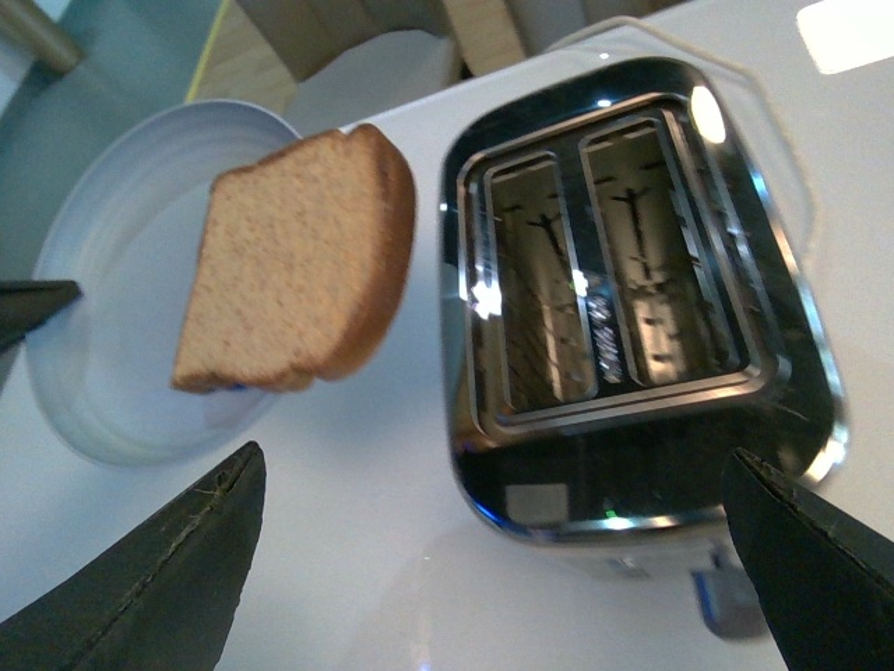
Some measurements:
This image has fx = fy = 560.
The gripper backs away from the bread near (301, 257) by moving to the right.
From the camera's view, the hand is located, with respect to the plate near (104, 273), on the right.
